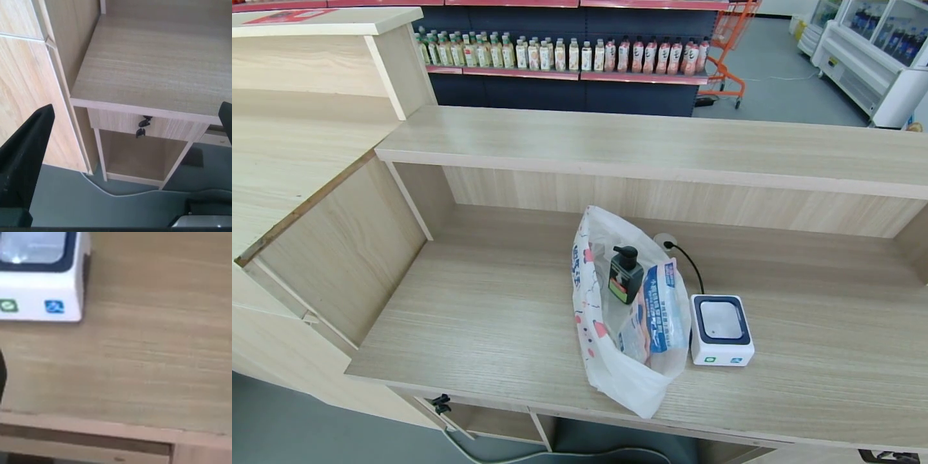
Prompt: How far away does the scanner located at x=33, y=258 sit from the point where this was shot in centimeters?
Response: approx. 43.3 centimeters

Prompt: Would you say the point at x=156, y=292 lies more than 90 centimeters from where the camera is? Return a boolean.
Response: false

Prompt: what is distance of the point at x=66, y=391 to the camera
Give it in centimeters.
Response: approx. 41.4 centimeters

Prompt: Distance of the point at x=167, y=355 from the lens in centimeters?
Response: approx. 43.6 centimeters

